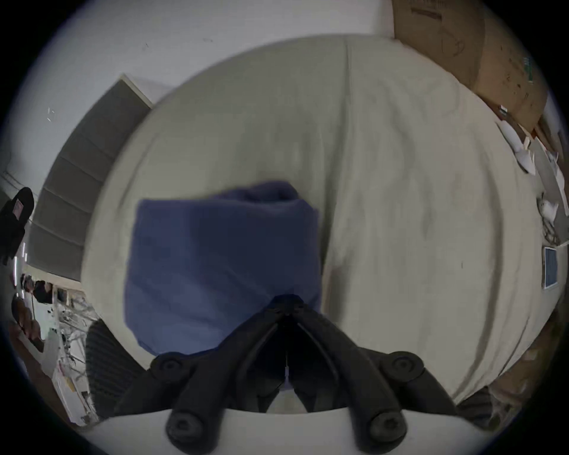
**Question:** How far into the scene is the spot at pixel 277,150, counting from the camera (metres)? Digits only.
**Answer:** 0.182

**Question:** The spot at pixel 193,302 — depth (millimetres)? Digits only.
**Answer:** 141

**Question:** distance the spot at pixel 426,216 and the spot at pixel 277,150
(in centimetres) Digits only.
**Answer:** 17.1

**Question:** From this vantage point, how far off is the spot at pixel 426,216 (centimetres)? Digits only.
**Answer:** 11.6

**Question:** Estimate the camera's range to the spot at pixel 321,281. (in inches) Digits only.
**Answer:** 5.0

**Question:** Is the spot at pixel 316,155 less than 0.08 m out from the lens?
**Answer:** nope

